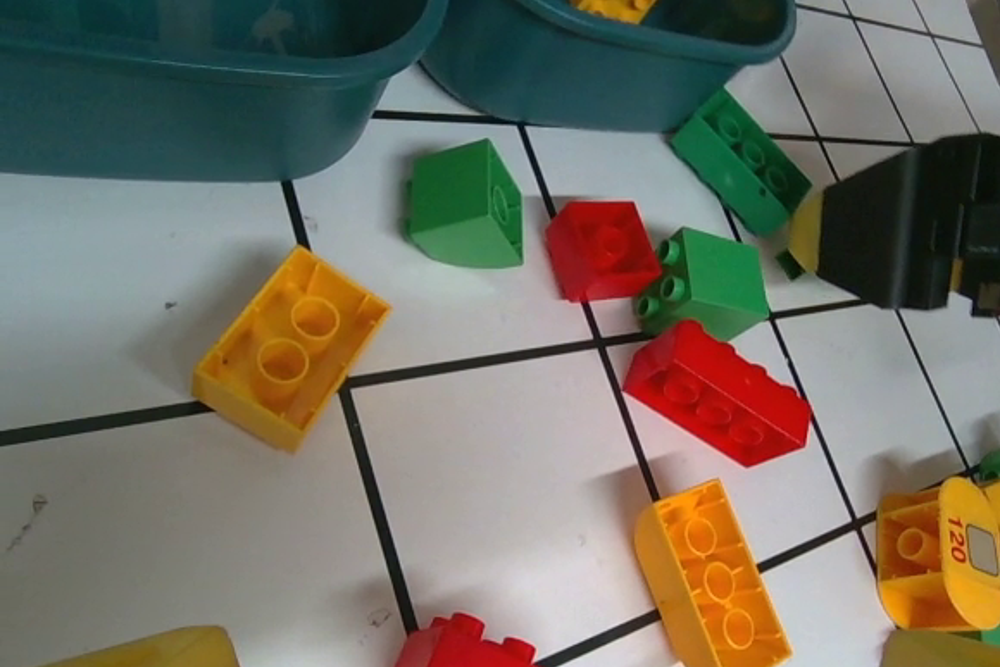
Input: Which direction, right or left, would you tug the yellow lego at pixel column 285, row 357 to get it nearer the middle of the image?
Output: Right.
Input: If the image is covered over from the bottom upward, is the green block at pixel column 466, row 199 hidden before the yellow lego at pixel column 285, row 357?
Output: No.
Input: Would denying that the yellow lego at pixel column 285, row 357 is to the right of the green block at pixel column 466, row 199 be a mistake?
Output: No.
